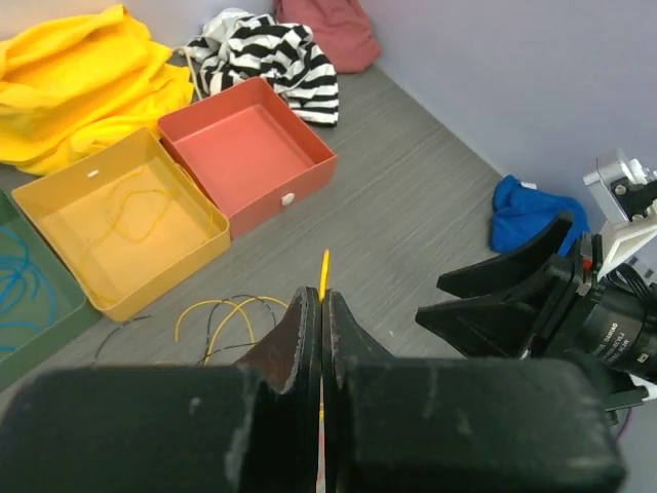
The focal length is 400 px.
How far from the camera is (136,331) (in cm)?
49.6

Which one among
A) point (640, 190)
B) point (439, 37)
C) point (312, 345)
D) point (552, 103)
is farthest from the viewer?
point (439, 37)

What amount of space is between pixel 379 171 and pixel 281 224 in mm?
190

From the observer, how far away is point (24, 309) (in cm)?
48.4

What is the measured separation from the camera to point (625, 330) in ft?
0.827

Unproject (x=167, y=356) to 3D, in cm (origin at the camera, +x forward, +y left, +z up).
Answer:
(48.8, 19.7, -13.2)

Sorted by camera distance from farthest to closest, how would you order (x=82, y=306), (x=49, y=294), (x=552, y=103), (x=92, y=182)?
(x=552, y=103) → (x=92, y=182) → (x=49, y=294) → (x=82, y=306)

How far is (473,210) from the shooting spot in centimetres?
65.6

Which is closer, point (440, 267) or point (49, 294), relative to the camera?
point (49, 294)

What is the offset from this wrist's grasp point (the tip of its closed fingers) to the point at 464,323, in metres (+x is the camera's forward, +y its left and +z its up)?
(0.148, -0.103, -0.037)

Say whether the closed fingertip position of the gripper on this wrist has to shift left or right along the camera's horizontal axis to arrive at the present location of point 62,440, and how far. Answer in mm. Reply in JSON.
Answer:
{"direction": "left", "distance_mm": 17}

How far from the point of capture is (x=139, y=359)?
1.580 feet

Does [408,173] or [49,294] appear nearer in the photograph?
[49,294]

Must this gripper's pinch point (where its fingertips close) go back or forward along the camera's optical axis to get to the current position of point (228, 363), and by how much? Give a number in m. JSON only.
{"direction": "forward", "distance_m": 0.346}

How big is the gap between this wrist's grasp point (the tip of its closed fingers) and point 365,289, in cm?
42.3

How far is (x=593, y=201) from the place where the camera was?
64.6 cm

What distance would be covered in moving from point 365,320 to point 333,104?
1.233ft

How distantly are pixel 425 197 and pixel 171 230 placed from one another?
390 mm

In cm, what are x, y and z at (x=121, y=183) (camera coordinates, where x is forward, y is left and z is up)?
(57.8, 30.0, 9.4)

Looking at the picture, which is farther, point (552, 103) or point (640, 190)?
point (552, 103)

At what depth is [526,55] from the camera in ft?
1.976

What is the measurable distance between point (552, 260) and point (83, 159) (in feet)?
1.770

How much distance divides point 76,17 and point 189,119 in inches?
7.27

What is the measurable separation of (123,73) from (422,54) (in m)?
0.503

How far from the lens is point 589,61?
1.786 ft

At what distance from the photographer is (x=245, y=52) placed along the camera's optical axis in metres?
0.637

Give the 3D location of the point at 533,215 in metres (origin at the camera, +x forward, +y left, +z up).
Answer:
(0.621, -0.316, 0.052)
